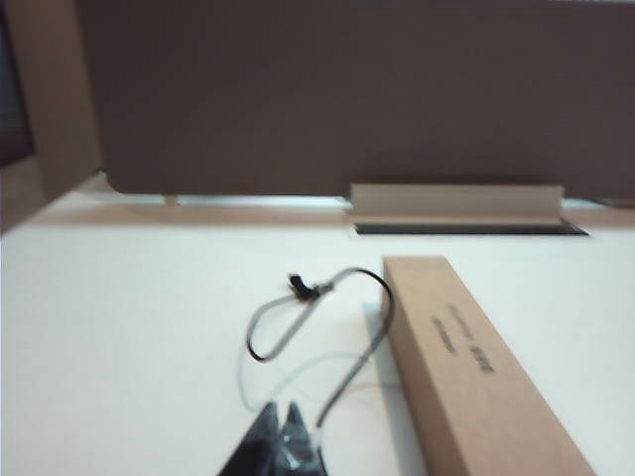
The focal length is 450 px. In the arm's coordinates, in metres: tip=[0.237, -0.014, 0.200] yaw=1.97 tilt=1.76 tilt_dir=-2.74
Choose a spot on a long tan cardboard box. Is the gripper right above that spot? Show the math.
Long tan cardboard box: at (483, 420)
Going straight down, the gripper lands: below the picture
Gap right in the picture ≈ 0.099 m
Gap up in the picture ≈ 0.136 m
Picture right, in the arm's axes = (cos(yaw), sin(yaw)) = (cos(1.97), sin(1.97)) = (-0.389, 0.921)
Picture up, in the arm's axes = (-sin(yaw), cos(yaw)) = (-0.921, -0.389)
Move = gap right × picture right + gap up × picture up = 0.099 × (-0.389, 0.921) + 0.136 × (-0.921, -0.389) = (-0.164, 0.038) m
Goal = tip + move = (0.237, -0.014) + (-0.164, 0.038) = (0.073, 0.024) m
Length of the move = √((-0.164)² + 0.038²) = 0.168 m
Lined up (within 0.02 m)? 0.168 ≥ 0.02, so no
